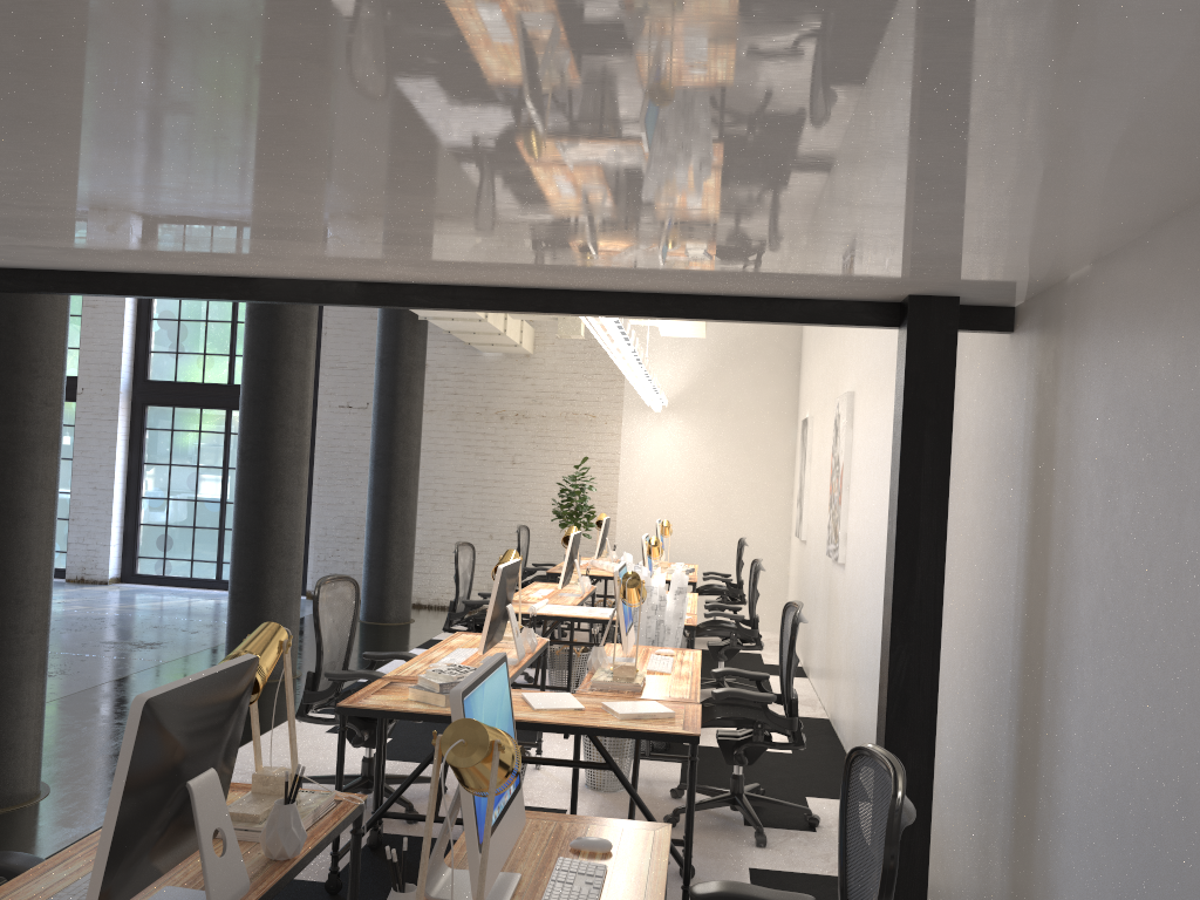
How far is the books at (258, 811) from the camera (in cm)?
264.4
